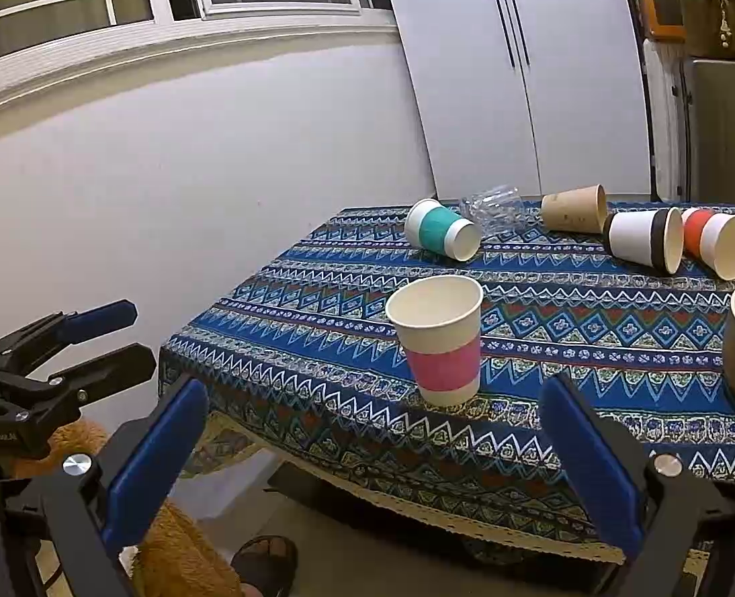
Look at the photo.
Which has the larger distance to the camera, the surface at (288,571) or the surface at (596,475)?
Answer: surface at (288,571)
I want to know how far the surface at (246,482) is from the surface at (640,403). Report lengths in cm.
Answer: 79.6
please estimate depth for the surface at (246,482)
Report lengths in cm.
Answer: 81.7
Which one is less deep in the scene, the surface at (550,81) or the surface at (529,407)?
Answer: surface at (529,407)
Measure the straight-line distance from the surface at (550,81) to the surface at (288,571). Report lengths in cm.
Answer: 176.4
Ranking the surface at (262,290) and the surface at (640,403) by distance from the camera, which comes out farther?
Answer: surface at (262,290)
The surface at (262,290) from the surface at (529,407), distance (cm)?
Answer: 45.5
